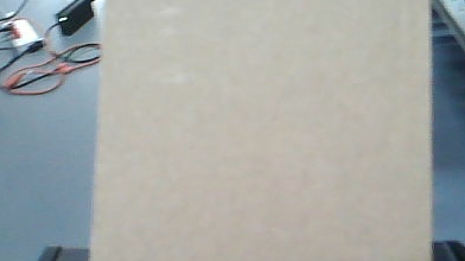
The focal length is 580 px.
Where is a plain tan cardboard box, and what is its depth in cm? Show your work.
Pixel: (265, 94)
Opposite edges: (97, 142), (431, 142)
Span in pixels = 431 − 97 = 334 px
Physical span ≈ 4.6 cm
Distance = focal length × physical span ÷ span in pixels = 580 × 4.6 ÷ 334 = 8.0 cm
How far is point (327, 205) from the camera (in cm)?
7.8
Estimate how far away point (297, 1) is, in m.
0.083
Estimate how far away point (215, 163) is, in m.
0.080
